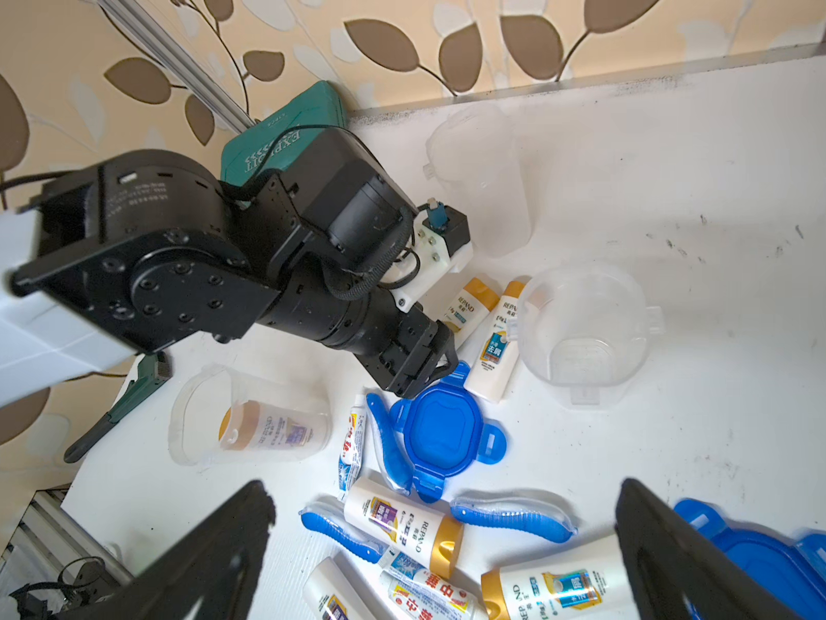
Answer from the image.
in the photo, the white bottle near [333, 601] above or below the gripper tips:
below
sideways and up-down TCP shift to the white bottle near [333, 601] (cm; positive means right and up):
[-9.8, -28.9]
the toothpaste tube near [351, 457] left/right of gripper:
left
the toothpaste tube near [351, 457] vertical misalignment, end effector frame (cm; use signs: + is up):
-22.7
